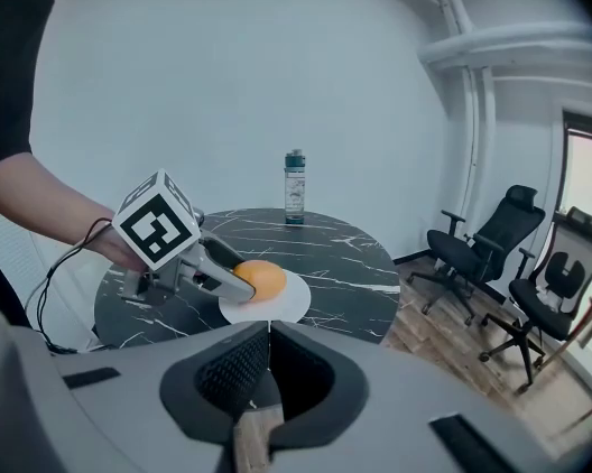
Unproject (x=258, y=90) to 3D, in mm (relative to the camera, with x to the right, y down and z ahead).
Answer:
(-176, -779, 718)

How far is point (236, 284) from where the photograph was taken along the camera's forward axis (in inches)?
7.95

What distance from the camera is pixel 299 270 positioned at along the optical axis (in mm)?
361

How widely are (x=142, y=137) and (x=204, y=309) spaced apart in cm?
96.5

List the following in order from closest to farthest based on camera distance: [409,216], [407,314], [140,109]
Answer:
[140,109] < [407,314] < [409,216]

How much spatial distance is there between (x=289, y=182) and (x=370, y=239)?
0.332 metres

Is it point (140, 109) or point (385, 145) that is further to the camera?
point (385, 145)

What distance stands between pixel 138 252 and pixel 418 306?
1666mm

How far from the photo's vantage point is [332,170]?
106.1 cm

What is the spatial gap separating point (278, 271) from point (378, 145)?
1.278m

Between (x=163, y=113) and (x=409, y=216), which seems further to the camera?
(x=409, y=216)

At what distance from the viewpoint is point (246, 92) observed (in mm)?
703

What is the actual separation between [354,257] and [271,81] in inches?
38.39

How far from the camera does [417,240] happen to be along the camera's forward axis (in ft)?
5.707

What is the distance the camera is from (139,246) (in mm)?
122

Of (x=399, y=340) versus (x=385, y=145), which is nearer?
(x=399, y=340)

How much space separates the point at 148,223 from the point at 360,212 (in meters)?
1.330

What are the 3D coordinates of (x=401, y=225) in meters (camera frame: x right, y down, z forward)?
(1.027, -0.103, 1.533)

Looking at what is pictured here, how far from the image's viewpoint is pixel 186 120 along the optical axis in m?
0.651

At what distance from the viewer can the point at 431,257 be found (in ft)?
6.202

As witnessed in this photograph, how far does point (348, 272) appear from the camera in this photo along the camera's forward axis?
1.179 feet

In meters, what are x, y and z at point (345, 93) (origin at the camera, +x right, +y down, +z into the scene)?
(0.341, -0.899, 0.882)

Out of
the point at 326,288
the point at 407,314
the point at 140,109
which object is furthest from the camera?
the point at 407,314
